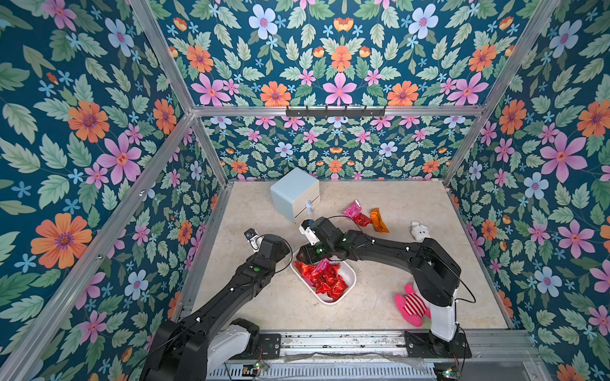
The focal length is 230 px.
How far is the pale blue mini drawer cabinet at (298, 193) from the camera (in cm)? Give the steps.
Endpoints: (282, 209), (314, 177)
True span ~ 20.2 cm
Span in the image = sqrt((314 - 282)**2 + (209 - 177)**2) = 45 px
Distance from the camera = focal length * true span / span in the image = 230 * 20.2 / 45 = 103.2 cm
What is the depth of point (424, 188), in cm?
120.5
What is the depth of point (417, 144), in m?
1.101
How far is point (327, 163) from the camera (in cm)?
118.4
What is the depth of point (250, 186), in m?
1.218
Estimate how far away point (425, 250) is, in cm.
53.2
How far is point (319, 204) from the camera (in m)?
1.124
